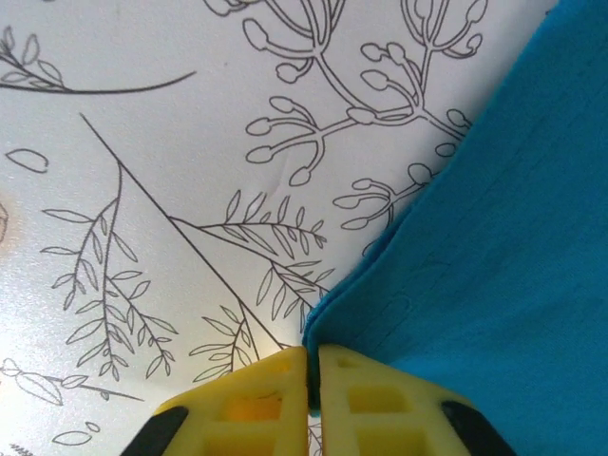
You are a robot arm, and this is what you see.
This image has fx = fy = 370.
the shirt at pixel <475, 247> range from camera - 8.6cm
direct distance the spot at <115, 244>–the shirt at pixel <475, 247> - 8.0cm
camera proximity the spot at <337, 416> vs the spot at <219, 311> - the spot at <337, 416>
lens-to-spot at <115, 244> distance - 7.6cm
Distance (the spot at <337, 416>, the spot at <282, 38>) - 6.6cm
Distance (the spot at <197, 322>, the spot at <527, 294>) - 8.1cm
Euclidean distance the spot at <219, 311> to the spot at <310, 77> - 5.4cm
